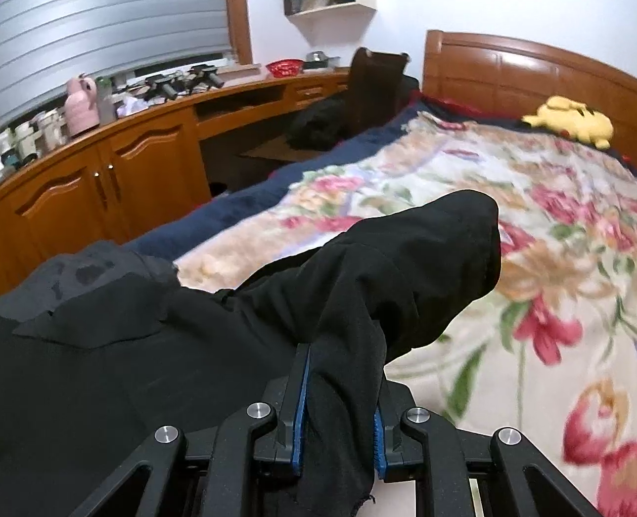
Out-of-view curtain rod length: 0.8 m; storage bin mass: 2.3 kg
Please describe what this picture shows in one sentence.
A black two-jawed gripper holds dark fabric in a bedroom, with a flower-patterned bed, a wooden headboard and a long wooden counter with cabinets behind it.
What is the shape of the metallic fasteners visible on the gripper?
The metallic fasteners are round.
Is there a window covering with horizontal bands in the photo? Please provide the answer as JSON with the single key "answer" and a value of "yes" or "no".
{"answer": "yes"}
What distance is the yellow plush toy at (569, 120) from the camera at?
About 920 mm.
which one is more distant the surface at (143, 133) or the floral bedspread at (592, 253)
The surface at (143, 133).
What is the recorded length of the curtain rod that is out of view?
The recorded length of the curtain rod is 0.8 m.
